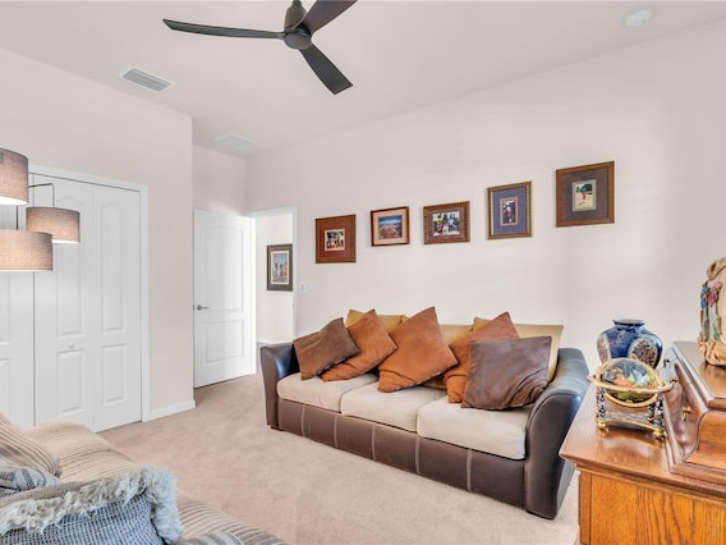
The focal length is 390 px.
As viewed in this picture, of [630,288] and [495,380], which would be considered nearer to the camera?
[495,380]

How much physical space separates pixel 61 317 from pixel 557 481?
11.9 ft

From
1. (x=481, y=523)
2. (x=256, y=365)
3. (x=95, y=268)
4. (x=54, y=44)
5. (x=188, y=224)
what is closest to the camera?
(x=481, y=523)

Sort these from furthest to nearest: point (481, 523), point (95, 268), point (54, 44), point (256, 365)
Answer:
point (256, 365) → point (95, 268) → point (54, 44) → point (481, 523)

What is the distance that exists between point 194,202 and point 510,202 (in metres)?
3.59

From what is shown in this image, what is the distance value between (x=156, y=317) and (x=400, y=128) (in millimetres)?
2979

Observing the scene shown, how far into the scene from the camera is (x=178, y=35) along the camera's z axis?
2.59 meters

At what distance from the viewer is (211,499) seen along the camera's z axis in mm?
2226

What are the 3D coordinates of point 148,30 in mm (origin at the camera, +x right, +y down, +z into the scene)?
(-1402, -1585, 2569)

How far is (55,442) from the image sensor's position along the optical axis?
1.74 meters

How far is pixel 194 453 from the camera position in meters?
2.84

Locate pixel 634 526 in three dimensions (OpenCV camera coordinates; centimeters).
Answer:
(60, 56, 86)

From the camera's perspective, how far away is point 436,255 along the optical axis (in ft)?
12.2

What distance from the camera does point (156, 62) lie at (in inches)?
116

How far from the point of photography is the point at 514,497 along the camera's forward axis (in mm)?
2088

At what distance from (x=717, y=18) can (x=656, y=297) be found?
5.98 ft

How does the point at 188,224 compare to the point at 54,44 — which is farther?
the point at 188,224

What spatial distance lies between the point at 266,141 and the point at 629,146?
3.63m

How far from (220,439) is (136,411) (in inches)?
40.4

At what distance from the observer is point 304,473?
250cm

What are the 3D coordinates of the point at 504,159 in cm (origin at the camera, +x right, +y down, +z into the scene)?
(120, -96, 334)

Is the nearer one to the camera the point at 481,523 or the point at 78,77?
the point at 481,523

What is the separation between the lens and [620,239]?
2834mm
